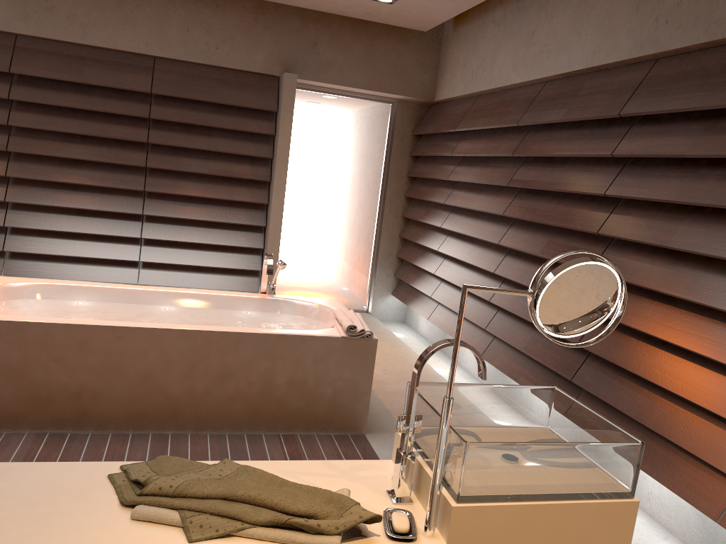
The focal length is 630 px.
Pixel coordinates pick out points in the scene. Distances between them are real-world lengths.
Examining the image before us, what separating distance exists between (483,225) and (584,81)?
3.94ft

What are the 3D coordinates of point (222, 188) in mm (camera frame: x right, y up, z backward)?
(-1155, 689, -5160)

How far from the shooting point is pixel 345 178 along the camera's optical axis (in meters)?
5.74

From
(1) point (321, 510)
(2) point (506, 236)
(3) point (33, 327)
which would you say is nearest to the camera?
(1) point (321, 510)

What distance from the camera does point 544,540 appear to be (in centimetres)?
127

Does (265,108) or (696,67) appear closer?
(696,67)

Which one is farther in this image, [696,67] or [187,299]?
[187,299]

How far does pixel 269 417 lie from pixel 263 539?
1917 millimetres

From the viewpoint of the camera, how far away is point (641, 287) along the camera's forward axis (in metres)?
2.88

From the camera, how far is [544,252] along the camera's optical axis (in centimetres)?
354

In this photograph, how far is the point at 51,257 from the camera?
4951 mm

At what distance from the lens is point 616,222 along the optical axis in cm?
300

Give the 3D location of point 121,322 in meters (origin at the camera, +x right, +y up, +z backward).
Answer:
(-1.08, -0.23, -2.82)

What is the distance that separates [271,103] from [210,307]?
2169 mm

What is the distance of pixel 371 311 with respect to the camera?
19.7 feet

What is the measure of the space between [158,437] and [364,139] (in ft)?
11.8

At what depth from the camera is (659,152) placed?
2717 millimetres

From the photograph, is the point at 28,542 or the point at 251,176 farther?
the point at 251,176

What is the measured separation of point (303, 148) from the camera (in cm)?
559

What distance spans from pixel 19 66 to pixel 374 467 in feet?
14.7

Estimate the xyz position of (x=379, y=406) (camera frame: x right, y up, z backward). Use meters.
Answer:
(0.09, -0.77, -3.58)

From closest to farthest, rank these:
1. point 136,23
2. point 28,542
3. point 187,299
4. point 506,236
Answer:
1. point 28,542
2. point 187,299
3. point 506,236
4. point 136,23

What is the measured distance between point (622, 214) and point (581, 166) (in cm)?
48
